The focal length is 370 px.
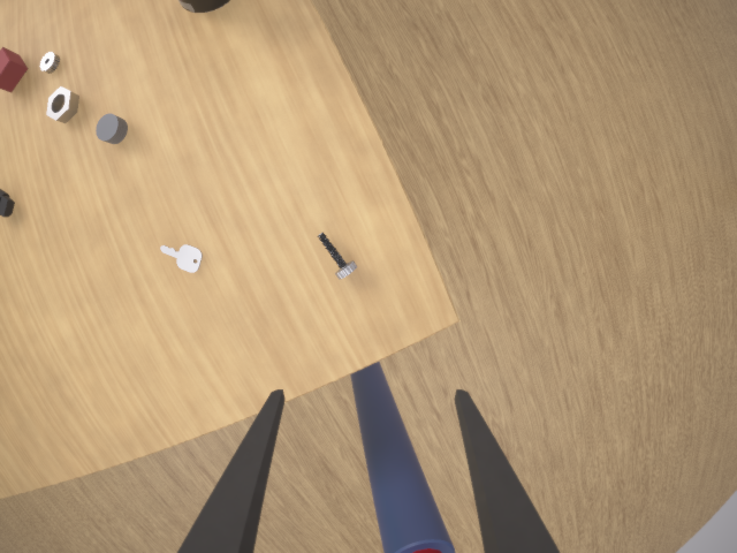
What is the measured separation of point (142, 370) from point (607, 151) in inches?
66.87

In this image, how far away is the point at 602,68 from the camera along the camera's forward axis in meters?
1.213

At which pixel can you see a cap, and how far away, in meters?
[112,129], 0.252 meters

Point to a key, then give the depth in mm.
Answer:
(185, 257), 294 mm

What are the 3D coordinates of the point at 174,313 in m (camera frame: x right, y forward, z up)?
(-0.179, 0.303, -0.034)

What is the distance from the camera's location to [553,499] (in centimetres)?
153.0

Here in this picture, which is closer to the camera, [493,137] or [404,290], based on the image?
[404,290]

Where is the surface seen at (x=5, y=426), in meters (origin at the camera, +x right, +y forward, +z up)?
(-0.500, 0.292, -0.207)

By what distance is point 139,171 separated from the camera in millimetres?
280

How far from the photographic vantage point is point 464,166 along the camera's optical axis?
3.979 feet

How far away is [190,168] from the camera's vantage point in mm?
286

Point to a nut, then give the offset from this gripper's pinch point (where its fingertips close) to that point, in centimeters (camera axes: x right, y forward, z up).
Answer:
(58, 104), offset (-31.8, 13.4, 21.5)

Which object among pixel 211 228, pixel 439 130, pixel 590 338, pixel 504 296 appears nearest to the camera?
pixel 211 228

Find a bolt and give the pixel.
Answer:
[337, 258]

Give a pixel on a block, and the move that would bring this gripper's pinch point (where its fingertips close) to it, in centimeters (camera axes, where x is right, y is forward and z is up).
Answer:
[14,70], offset (-39.2, 10.5, 26.6)

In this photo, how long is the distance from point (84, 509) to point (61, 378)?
74.20 inches

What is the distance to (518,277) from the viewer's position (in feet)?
4.261

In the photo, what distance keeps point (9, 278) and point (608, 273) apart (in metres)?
1.809

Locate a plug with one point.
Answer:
(6, 204)

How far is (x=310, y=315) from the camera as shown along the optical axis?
31.8 cm

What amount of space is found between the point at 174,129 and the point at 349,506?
158.0 cm

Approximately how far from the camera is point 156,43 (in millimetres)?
260

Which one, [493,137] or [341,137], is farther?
[493,137]
